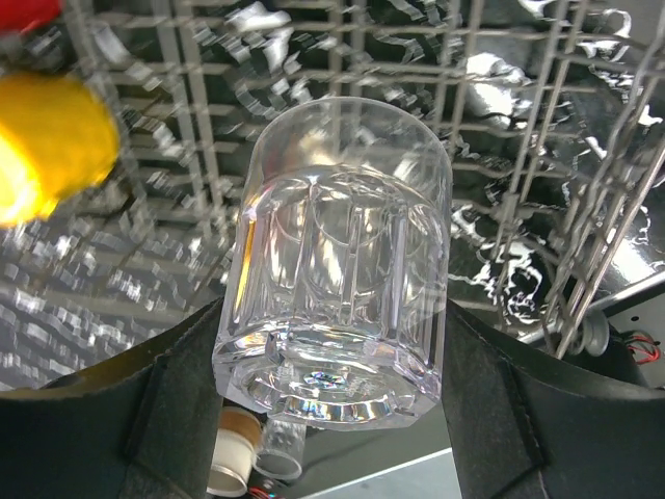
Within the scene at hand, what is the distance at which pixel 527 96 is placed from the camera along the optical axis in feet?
0.877

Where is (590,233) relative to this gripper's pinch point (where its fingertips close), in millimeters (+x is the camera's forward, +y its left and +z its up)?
(86, -150, 31)

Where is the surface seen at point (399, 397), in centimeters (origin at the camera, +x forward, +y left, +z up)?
(11.6, -1.8, -4.1)

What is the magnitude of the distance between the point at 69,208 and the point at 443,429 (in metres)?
0.486

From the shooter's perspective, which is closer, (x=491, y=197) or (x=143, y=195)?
(x=491, y=197)

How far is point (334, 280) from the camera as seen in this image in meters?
0.112

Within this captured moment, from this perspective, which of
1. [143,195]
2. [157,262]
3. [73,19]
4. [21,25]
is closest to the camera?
[21,25]

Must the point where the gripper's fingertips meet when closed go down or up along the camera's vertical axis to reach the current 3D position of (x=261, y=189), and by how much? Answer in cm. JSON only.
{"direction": "up", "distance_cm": 4.0}

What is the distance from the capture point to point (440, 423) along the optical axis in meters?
0.499

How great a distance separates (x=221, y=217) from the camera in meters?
0.366

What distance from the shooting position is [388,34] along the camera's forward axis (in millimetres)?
259

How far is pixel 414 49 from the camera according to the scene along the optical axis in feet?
0.859

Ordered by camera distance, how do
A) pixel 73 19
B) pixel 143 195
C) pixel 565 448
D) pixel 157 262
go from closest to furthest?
pixel 565 448 < pixel 73 19 < pixel 143 195 < pixel 157 262

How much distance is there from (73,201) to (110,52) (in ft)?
0.512

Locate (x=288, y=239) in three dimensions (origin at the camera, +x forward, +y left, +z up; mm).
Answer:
(120, 14, 4)

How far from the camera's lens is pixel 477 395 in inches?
3.91

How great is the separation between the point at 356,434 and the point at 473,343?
492mm

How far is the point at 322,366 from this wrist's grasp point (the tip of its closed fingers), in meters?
0.041

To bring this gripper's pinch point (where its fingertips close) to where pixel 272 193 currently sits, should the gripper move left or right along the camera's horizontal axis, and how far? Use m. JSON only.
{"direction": "left", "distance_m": 0.019}

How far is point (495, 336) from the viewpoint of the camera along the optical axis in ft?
0.341

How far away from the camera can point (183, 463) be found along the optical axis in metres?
0.098

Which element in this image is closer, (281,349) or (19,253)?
(281,349)

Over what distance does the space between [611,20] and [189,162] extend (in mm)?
307

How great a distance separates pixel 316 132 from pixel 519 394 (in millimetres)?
102

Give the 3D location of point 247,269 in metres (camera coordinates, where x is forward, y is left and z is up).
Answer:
(0.121, 0.026, -0.005)

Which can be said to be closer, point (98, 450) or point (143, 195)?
point (98, 450)

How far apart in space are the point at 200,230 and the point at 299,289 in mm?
296
